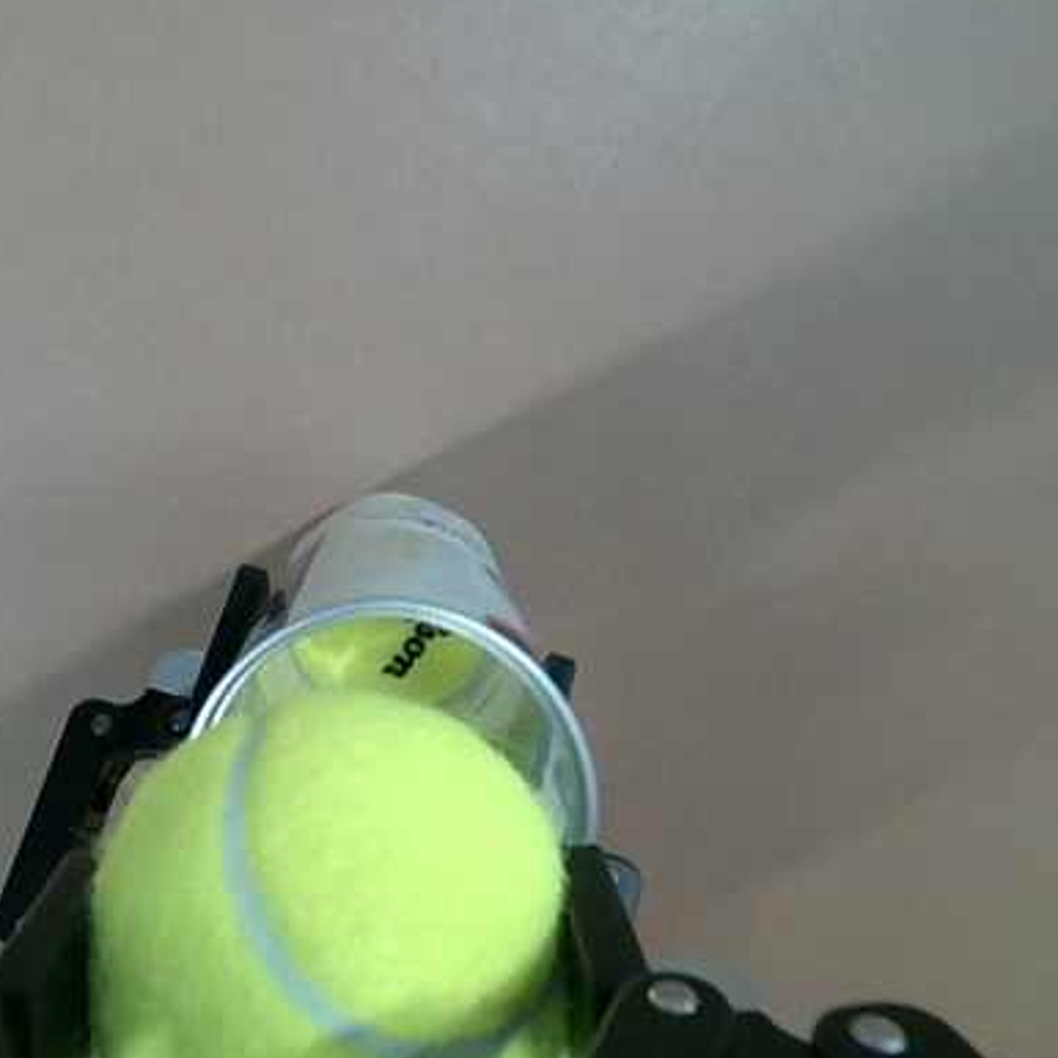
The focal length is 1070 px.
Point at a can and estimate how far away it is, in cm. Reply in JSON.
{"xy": [388, 605], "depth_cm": 19.7}
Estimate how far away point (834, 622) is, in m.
0.405
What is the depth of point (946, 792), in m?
0.422
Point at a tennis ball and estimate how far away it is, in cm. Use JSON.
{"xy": [328, 883], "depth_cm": 12.3}
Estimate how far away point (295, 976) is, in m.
0.118
